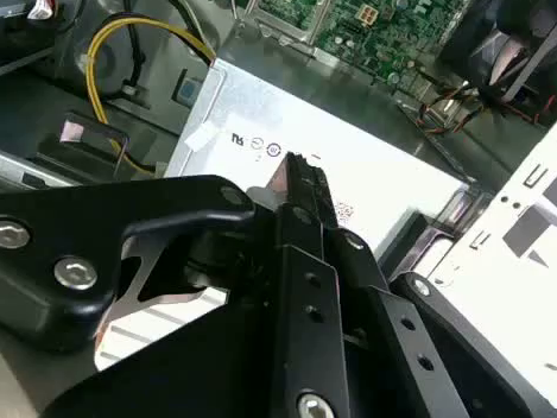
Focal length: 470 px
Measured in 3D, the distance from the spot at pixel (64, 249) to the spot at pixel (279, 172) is 9 cm.
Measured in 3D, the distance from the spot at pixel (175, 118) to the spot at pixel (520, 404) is 32 cm.
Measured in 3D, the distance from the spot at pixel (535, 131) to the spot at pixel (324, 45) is 16 cm.
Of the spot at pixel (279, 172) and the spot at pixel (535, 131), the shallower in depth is the spot at pixel (279, 172).
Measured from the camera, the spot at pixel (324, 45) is 33 cm away.
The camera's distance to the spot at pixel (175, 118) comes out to 37 cm.
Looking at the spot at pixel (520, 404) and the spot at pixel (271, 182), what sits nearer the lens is the spot at pixel (520, 404).
